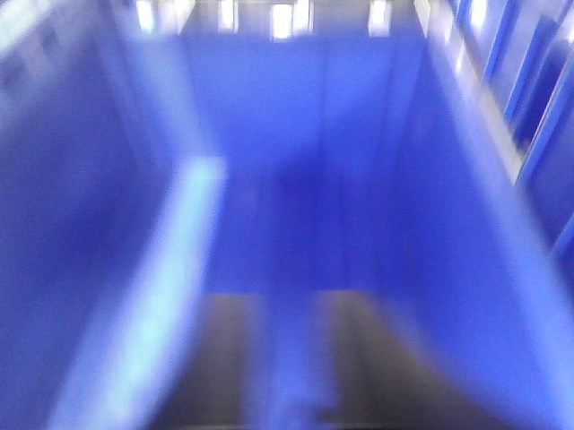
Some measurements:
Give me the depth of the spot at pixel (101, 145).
Maybe 0.455 metres.
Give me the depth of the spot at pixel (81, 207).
Maybe 0.418 metres.
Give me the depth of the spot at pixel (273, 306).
Maybe 0.416 metres.
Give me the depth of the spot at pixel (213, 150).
Maybe 0.532 metres.
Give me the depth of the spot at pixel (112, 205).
Maybe 0.476 metres.
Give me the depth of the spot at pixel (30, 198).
Maybe 0.349 metres.
